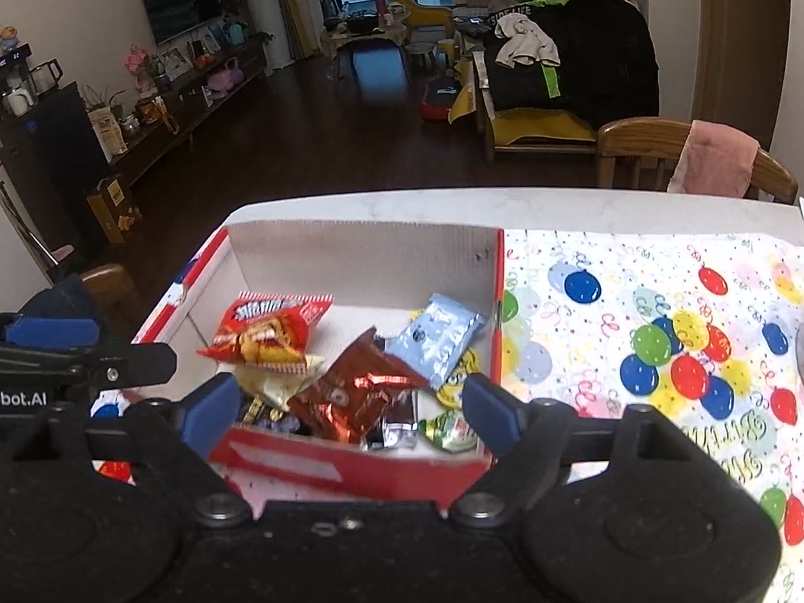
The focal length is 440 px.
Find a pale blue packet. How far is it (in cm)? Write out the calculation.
Pixel: (436, 336)
Opposite edges: (415, 317), (461, 357)
Size in the image = sqrt((461 - 415)**2 + (357 - 317)**2) = 61 px
True size ~ 5.5 cm
Depth = focal length * true size / size in the image = 440 * 5.5 / 61 = 39.7 cm
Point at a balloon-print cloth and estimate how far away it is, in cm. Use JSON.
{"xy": [657, 348], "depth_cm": 35.1}
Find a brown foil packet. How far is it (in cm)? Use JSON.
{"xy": [356, 389], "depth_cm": 31.1}
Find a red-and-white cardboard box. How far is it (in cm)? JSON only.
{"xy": [362, 244], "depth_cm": 41.7}
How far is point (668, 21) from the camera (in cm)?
136.2
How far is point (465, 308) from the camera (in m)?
0.400
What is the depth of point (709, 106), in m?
1.552
